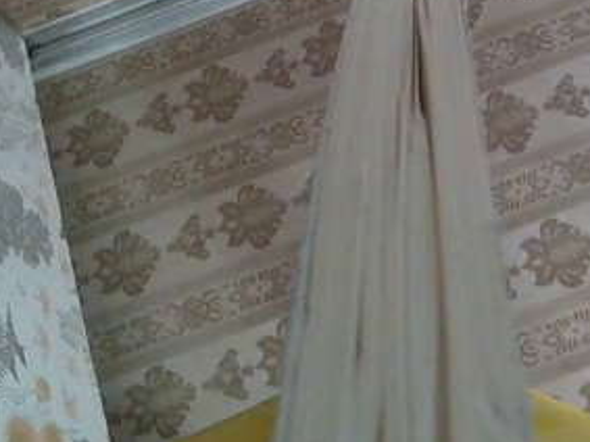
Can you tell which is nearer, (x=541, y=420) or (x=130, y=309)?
(x=541, y=420)

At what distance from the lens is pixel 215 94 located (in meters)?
0.874

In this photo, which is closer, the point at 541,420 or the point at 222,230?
the point at 541,420

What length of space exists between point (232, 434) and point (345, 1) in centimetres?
82.2

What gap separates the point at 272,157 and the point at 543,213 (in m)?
0.279

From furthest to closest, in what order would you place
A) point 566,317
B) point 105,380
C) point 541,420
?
point 105,380 → point 566,317 → point 541,420

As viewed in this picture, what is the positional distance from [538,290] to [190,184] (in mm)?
366

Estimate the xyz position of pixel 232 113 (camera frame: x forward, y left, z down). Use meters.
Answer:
(0.864, 0.065, -0.114)

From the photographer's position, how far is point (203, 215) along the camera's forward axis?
0.848m

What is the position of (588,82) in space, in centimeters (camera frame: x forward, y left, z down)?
(78.1, -29.6, -13.8)

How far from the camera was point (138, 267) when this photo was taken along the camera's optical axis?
853 millimetres

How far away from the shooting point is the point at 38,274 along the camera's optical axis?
0.719m

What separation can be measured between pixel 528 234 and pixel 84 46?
516 millimetres

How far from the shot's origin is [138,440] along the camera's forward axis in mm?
816

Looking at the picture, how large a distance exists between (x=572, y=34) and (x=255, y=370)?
459mm

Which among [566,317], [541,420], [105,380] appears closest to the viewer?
[541,420]

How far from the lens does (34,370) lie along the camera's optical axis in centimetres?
66.4

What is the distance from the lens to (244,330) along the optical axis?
813mm

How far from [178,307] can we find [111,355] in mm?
79

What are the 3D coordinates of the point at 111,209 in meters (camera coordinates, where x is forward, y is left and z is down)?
(0.874, 0.187, -0.014)

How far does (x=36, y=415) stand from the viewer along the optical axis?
0.647m

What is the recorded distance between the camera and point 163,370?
82.4 cm
